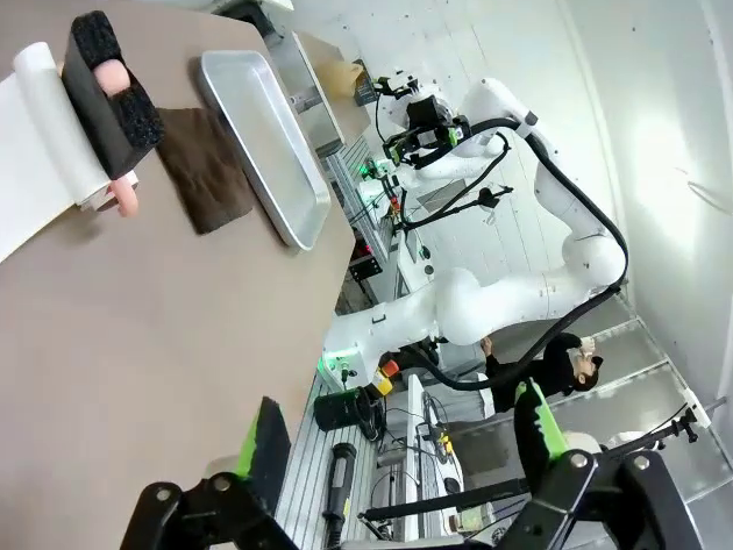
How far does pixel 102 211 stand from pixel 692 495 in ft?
11.85

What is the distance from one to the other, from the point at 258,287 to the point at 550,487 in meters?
0.50

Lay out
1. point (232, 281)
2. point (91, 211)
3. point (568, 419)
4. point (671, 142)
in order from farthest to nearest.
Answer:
point (568, 419), point (671, 142), point (232, 281), point (91, 211)

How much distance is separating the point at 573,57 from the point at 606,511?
13.105ft

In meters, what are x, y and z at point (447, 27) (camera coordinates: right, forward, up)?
(0.689, 3.200, 2.176)

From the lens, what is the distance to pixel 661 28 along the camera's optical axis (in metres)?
1.72

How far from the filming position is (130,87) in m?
0.17

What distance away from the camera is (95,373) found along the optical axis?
0.26 metres

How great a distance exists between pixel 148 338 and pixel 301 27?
3.84 meters

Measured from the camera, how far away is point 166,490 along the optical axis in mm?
89

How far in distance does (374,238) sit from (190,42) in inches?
67.16

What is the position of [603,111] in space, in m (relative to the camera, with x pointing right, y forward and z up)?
(2.048, 3.082, 1.460)

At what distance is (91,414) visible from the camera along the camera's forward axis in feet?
0.80

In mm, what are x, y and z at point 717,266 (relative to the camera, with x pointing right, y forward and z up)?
(2282, 2065, 86)

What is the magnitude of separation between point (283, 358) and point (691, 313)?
3351mm

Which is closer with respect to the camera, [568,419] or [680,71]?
[680,71]

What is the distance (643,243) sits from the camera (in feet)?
10.50

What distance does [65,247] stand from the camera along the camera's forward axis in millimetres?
269

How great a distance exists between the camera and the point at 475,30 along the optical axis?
3.17 m

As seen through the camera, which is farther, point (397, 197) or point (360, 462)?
point (397, 197)

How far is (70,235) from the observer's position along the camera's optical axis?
27.7 centimetres

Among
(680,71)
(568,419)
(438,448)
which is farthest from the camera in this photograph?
(568,419)

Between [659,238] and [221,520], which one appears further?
[659,238]
